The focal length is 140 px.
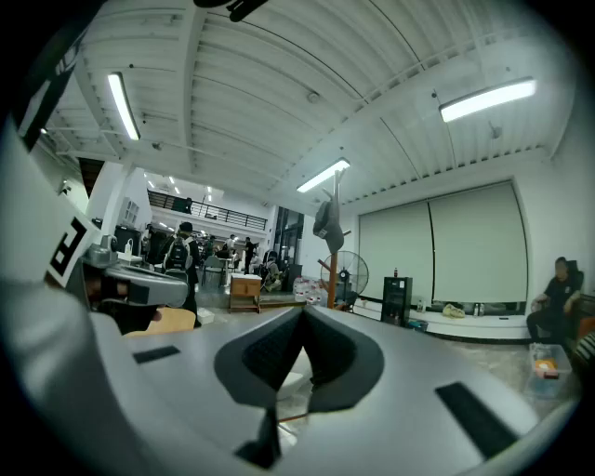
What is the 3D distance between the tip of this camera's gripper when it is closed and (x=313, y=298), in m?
3.646

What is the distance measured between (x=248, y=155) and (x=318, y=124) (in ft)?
4.432

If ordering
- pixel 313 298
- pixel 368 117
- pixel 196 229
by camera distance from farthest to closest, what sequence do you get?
pixel 196 229, pixel 313 298, pixel 368 117

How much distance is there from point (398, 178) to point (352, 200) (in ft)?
4.540

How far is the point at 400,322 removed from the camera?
1.745m

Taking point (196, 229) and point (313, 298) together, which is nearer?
point (313, 298)

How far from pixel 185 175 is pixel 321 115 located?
302.4cm

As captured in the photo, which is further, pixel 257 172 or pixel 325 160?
pixel 257 172

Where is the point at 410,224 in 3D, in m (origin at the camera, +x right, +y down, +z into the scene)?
(2.270, -0.252, 2.550)

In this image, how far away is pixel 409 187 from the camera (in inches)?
96.23

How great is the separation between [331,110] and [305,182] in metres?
1.265

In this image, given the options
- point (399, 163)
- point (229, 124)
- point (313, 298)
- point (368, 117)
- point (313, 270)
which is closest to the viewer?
point (368, 117)

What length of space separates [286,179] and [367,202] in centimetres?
205.8

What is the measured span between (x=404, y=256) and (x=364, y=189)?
172.3 cm

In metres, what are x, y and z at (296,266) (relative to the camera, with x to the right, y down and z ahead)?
(-0.220, 0.926, 4.260)

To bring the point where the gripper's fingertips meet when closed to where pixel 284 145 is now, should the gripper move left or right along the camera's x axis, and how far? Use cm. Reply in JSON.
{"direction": "left", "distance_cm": 28.2}

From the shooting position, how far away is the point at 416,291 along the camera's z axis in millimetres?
2170

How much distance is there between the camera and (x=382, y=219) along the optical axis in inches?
124.13

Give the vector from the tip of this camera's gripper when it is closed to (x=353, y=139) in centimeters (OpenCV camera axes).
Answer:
(72.9, -143.6, 160.9)

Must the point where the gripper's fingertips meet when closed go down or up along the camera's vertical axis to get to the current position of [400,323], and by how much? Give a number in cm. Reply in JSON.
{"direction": "down", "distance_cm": 133.0}

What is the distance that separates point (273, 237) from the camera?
7904 millimetres

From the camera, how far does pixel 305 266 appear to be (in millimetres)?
4938

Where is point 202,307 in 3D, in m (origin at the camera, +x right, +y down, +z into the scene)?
(-2.105, 1.478, 2.369)

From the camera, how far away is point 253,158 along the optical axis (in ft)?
7.554

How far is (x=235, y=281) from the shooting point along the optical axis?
2.602 metres

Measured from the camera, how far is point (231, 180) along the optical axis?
298.4 cm
